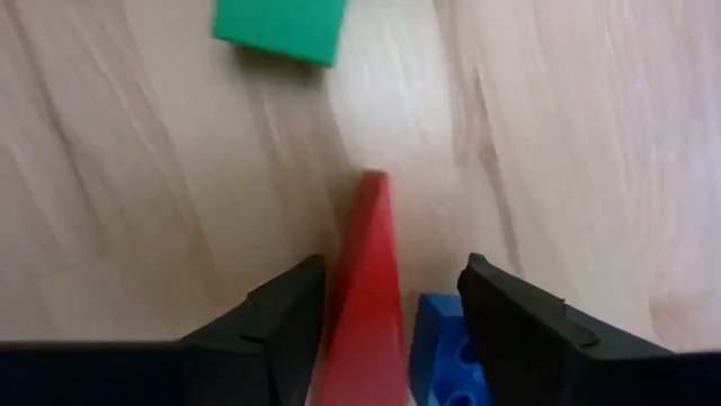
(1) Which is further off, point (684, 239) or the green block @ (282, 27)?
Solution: point (684, 239)
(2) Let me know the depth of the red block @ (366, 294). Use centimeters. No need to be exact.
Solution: 9
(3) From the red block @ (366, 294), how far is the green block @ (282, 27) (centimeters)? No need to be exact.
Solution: 7
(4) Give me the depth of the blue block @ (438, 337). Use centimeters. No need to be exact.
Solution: 10
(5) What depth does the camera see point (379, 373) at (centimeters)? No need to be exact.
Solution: 9
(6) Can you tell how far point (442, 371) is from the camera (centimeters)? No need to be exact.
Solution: 10
